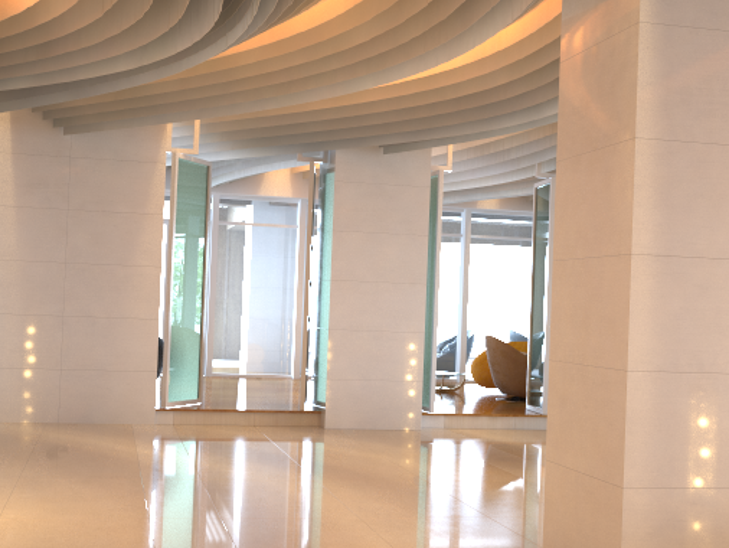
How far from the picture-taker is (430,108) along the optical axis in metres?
14.0

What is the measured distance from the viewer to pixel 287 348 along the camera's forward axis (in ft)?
78.1

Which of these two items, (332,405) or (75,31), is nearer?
(75,31)

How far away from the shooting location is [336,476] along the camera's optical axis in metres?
11.6

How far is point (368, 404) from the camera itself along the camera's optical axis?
53.3 ft

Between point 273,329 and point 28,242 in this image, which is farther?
point 273,329

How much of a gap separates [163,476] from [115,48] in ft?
12.1

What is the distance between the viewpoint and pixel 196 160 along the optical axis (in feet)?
54.7

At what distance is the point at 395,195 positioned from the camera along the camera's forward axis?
644 inches

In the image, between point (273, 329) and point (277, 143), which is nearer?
point (277, 143)

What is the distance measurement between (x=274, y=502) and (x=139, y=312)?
6517 millimetres

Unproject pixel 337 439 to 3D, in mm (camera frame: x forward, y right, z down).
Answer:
(14935, -306, 1925)

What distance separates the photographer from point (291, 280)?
23.8 metres

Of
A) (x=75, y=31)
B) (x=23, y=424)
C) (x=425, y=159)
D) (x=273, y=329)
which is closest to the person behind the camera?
(x=75, y=31)

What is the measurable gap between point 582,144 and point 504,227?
17.1 metres

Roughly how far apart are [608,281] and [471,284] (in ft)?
57.3

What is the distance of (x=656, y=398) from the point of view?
678 centimetres

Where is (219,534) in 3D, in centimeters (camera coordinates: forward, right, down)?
(853, -96, 172)

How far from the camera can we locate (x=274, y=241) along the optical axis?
23.8 meters

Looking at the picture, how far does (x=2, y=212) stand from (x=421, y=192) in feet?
16.9

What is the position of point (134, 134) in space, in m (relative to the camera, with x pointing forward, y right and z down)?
(16.04, -2.83, -1.72)

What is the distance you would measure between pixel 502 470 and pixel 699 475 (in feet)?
18.6

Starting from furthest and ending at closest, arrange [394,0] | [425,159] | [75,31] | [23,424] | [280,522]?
[425,159], [23,424], [75,31], [394,0], [280,522]
